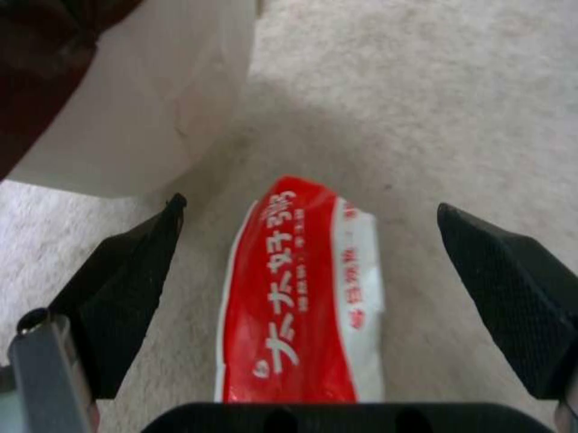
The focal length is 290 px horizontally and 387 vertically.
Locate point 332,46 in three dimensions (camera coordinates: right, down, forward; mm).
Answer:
(45, -136, 315)

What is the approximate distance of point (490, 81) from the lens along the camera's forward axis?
0.850 ft

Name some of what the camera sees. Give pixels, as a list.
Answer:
- flat red-and-white wrapper (304,294)

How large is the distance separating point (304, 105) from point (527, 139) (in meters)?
0.18

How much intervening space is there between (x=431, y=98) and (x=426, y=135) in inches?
1.40

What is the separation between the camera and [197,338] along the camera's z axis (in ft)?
0.69

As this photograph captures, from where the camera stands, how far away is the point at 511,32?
11.26 inches

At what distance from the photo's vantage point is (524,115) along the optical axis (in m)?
0.24

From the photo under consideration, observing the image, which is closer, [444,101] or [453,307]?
[453,307]

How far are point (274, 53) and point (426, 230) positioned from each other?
214mm

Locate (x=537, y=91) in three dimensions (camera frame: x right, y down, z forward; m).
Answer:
(0.210, -0.078, 0.246)

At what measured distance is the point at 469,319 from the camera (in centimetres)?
19.1

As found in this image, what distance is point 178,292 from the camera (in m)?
0.23

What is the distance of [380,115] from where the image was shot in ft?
0.85

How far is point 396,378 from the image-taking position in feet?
0.58

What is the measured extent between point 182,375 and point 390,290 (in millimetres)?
151

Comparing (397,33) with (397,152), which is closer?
(397,152)
